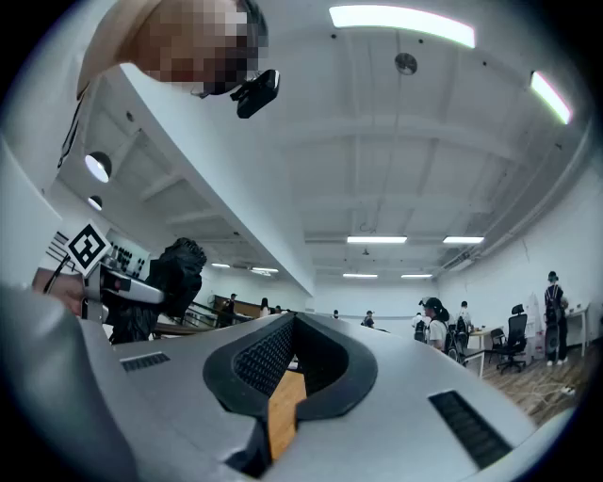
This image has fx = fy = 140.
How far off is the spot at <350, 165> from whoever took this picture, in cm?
226.4
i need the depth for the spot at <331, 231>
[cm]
376.3
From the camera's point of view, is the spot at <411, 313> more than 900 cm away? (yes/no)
No.
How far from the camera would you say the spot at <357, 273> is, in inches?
190.5
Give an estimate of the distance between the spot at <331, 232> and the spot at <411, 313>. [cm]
469.0
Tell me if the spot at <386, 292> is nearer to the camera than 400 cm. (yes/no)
No.
